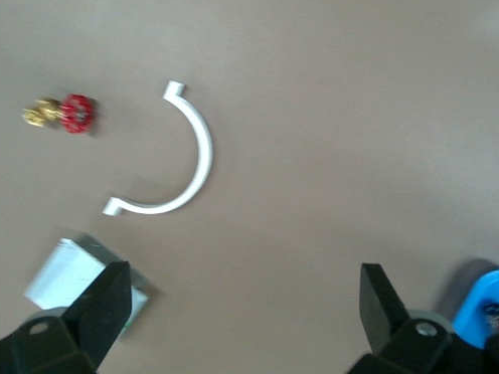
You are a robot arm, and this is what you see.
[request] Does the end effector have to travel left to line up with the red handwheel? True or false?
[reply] true
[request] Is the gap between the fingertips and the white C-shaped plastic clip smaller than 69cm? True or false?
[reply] true
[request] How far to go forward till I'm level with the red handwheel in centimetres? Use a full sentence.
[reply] In the pointing direction, the distance still to close between the jaws and the red handwheel is 33.2cm.
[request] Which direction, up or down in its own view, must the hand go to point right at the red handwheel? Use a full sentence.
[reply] In the camera picture, the vertical way to aim at the red handwheel is up.
